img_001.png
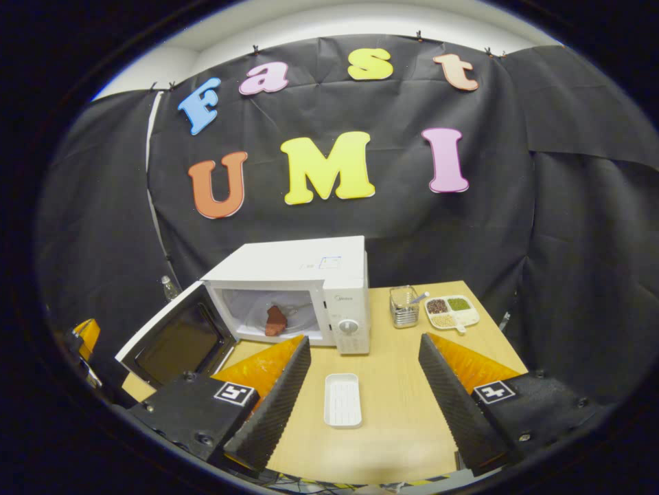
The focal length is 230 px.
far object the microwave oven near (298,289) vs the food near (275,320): the food
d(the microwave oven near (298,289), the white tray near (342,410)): 31.2 cm
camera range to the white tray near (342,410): 32.9 cm
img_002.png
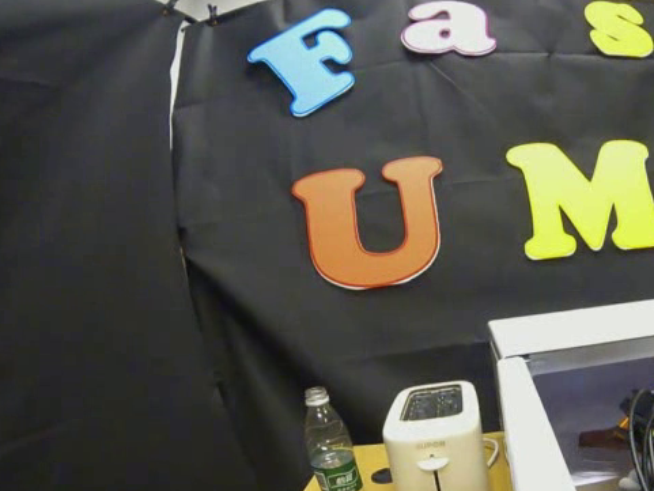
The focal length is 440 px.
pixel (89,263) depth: 70.2 cm
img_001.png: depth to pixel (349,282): 41.3 cm
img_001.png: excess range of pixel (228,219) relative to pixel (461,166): 21.1 cm
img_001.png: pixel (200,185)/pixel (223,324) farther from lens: pixel (200,185)
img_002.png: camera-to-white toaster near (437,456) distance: 40.0 cm
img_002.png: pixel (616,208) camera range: 76.2 cm
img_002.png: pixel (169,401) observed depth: 72.2 cm
